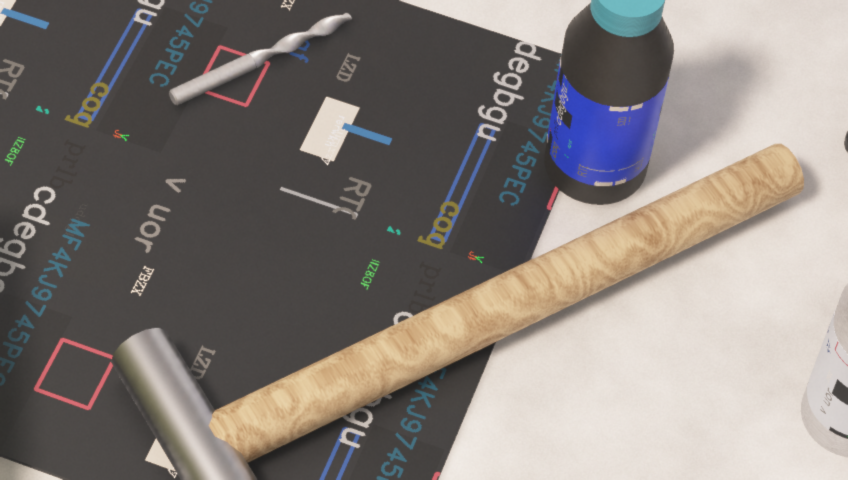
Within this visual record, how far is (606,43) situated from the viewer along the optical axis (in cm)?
100.6

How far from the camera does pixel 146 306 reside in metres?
1.05

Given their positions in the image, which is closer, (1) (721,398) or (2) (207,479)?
(2) (207,479)

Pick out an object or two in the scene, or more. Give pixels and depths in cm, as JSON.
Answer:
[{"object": "bottle", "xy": [608, 99], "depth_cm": 102.3}]

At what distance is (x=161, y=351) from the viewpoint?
1005 mm

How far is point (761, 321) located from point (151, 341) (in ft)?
0.87

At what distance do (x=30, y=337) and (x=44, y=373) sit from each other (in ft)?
0.06

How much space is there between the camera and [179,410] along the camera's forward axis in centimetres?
98.9

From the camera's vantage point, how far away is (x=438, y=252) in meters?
1.07

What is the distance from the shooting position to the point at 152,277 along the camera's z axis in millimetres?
1054

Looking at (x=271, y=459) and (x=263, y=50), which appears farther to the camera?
(x=263, y=50)

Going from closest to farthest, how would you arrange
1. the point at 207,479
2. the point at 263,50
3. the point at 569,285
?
the point at 207,479
the point at 569,285
the point at 263,50

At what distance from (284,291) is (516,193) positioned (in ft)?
0.38

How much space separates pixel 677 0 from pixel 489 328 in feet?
0.72

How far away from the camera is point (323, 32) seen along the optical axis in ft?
3.69

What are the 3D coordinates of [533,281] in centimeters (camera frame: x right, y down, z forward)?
(4.6, 1.8, 103.4)

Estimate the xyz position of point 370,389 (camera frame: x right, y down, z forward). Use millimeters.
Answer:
(-22, 62, 1008)

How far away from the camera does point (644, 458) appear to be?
40.24 inches
